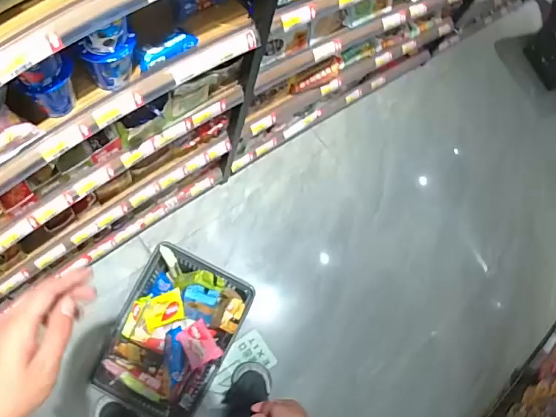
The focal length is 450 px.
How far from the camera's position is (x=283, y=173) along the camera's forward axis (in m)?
1.745

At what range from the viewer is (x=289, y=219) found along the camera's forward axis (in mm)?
1714

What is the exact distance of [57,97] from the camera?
0.650 metres

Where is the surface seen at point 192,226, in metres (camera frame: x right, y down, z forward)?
(-0.303, 0.063, 1.594)

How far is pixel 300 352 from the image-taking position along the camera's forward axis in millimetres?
1558

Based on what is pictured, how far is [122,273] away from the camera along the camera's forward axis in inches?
58.44

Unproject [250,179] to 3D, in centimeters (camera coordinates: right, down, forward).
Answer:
(-10.3, -10.9, 169.9)

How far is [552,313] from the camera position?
174.0 centimetres

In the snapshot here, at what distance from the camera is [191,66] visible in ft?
2.702

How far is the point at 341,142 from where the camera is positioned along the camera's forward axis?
184.6 centimetres

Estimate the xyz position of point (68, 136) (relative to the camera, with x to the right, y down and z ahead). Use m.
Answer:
(-0.359, -0.137, 0.729)

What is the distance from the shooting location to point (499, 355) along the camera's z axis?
1759mm
